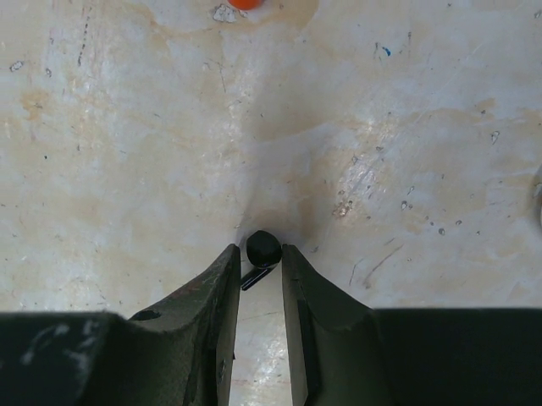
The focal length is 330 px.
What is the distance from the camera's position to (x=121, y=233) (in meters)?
0.15

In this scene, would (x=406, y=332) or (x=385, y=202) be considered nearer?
(x=406, y=332)

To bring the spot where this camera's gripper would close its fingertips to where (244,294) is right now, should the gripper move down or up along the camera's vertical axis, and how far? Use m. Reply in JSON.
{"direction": "down", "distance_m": 0.024}

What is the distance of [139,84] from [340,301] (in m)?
0.11

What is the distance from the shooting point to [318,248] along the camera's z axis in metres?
0.15

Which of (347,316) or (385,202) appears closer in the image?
(347,316)

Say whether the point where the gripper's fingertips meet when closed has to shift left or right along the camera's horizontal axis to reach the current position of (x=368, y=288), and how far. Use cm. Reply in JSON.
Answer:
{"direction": "right", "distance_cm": 5.0}

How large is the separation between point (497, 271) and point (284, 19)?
13.9 centimetres

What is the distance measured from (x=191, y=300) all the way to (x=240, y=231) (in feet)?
0.22

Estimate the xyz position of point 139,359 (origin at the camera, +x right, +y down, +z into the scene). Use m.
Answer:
(-0.016, 0.019, 0.040)

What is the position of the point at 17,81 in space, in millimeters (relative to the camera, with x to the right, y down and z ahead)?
(-102, -50, 132)

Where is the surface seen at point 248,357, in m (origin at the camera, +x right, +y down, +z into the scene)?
(-0.012, 0.082, 0.178)

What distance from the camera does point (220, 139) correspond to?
0.440 ft

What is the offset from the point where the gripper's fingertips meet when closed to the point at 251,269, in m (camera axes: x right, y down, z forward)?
(-0.006, 0.010, 0.007)

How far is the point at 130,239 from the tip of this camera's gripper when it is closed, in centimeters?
6.3

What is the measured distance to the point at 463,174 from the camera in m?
0.13

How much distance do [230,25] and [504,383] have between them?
125 millimetres

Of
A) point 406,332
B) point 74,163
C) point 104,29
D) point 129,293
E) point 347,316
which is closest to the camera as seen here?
point 406,332

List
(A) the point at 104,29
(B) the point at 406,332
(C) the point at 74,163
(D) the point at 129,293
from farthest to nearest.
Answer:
(D) the point at 129,293
(C) the point at 74,163
(A) the point at 104,29
(B) the point at 406,332

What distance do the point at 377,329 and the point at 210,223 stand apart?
0.393ft

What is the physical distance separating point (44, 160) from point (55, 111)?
0.02m

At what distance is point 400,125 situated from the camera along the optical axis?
4.98 inches

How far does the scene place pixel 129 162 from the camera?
0.14 m

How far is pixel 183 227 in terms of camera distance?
0.15 m

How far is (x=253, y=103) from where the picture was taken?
0.13 m

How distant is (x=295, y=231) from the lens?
147mm

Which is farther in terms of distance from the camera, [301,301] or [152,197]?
[152,197]
